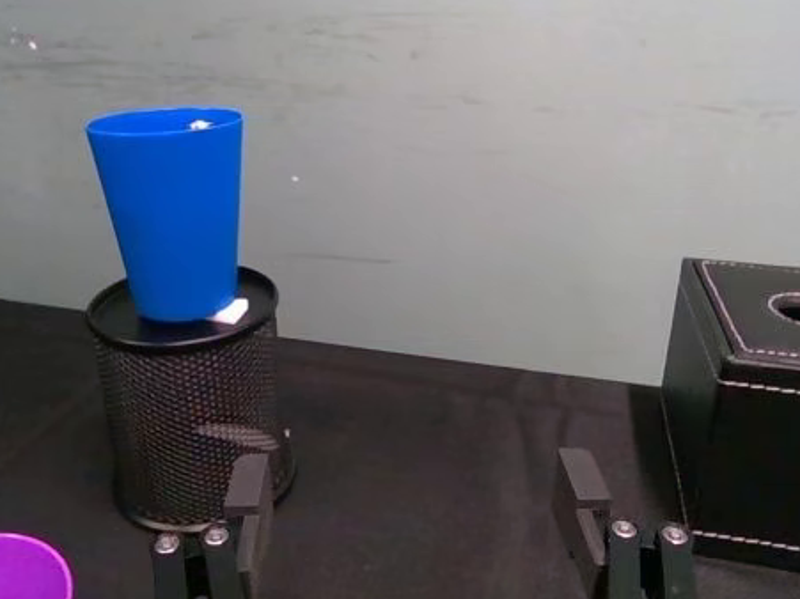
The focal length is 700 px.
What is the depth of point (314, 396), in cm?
42.3
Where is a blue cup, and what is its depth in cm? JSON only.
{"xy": [167, 165], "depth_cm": 26.0}
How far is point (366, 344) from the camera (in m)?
0.828
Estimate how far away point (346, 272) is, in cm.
80.3
